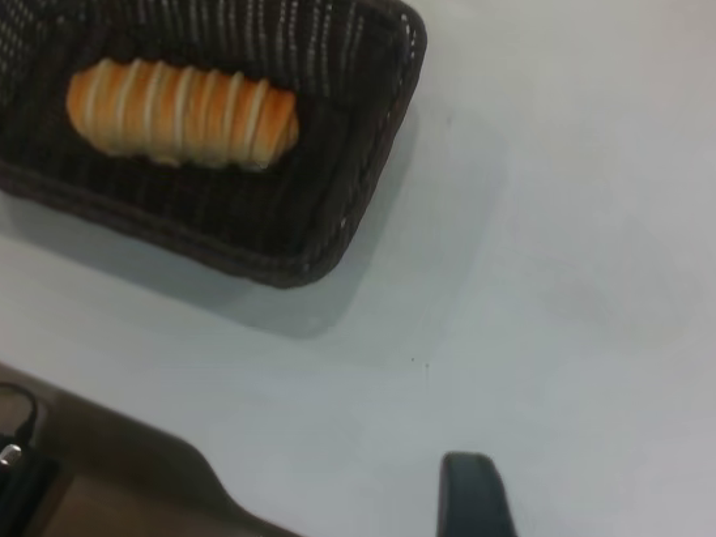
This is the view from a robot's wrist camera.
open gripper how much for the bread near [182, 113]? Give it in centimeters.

About 6.1 centimeters, judging by the image.

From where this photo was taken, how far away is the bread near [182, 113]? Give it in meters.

Estimated at 0.494 meters.

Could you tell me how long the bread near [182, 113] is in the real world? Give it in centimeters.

Roughly 14.9 centimeters at its longest.

